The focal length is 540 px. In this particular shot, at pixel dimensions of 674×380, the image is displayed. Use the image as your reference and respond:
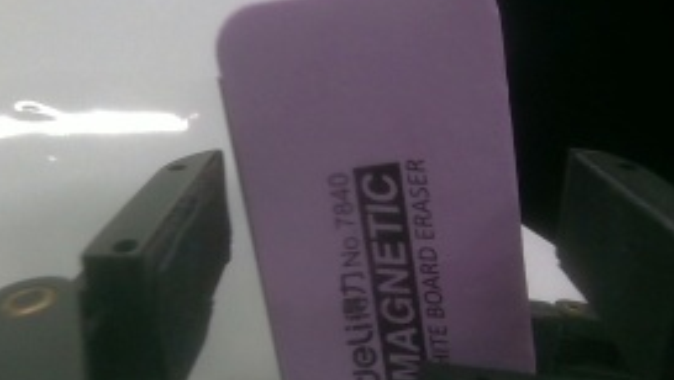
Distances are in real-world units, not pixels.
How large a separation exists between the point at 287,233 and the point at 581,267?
0.183 feet

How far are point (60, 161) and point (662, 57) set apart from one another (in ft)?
5.22

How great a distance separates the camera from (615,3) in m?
1.42

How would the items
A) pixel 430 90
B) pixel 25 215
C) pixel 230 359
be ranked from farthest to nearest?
1. pixel 230 359
2. pixel 25 215
3. pixel 430 90

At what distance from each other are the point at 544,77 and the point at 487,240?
63.16 inches

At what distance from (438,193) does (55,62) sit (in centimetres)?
12.9

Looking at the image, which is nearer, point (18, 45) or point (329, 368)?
point (329, 368)

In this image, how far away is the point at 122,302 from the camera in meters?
0.07

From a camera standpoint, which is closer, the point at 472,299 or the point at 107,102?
the point at 472,299

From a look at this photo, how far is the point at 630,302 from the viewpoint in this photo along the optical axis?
0.09m

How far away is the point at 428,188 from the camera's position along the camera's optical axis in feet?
0.33

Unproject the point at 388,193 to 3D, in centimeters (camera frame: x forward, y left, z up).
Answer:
(10.0, -1.0, -0.1)

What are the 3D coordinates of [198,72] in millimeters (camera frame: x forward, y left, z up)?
(196, 51, 43)

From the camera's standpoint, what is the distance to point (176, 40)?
0.19m

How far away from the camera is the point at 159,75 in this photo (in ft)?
0.61

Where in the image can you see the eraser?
[374,191]

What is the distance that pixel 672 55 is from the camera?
4.505 ft

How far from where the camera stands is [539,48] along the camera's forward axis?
1.55 metres
